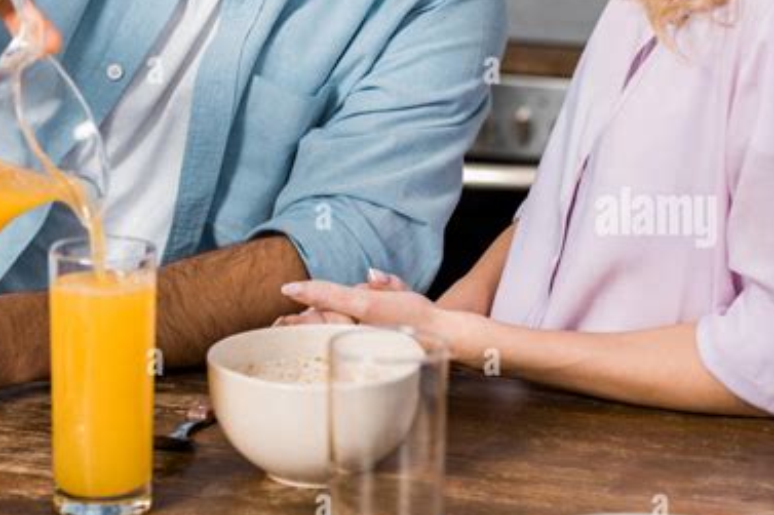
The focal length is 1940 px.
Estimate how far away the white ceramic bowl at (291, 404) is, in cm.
130.7
